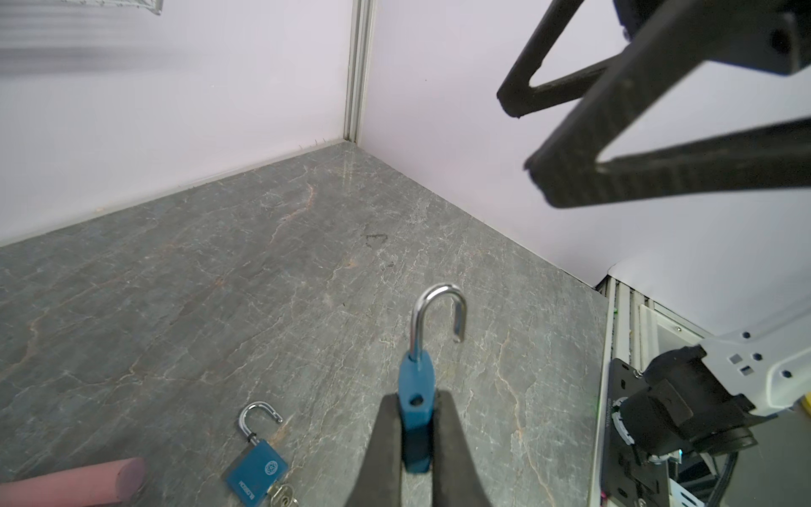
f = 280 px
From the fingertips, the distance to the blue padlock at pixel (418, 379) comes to 1.5 centimeters.
